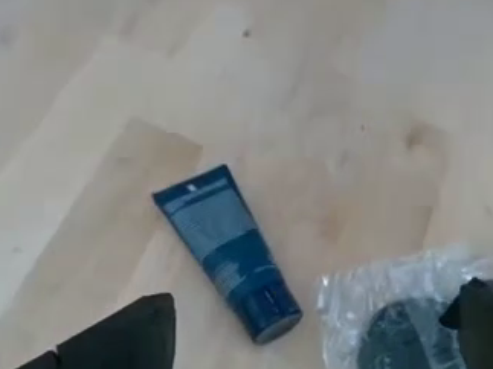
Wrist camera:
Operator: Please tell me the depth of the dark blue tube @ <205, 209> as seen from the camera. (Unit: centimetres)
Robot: 26.3 cm
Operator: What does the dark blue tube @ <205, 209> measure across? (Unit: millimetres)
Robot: 33 mm
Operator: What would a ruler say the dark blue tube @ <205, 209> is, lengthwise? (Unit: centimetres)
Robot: 9.6 cm
